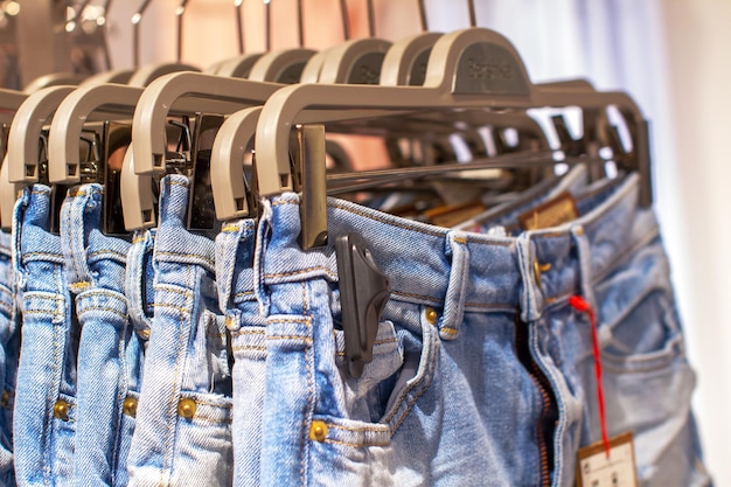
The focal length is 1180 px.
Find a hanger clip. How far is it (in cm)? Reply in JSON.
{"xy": [360, 299], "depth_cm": 70.9}
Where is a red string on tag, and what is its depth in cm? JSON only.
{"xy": [594, 340], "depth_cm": 90.8}
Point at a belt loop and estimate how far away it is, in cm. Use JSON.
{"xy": [260, 255], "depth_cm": 70.1}
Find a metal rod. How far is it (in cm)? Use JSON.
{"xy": [467, 165], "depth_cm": 87.1}
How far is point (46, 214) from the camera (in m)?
0.781
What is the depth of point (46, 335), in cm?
76.8
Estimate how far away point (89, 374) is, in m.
0.747
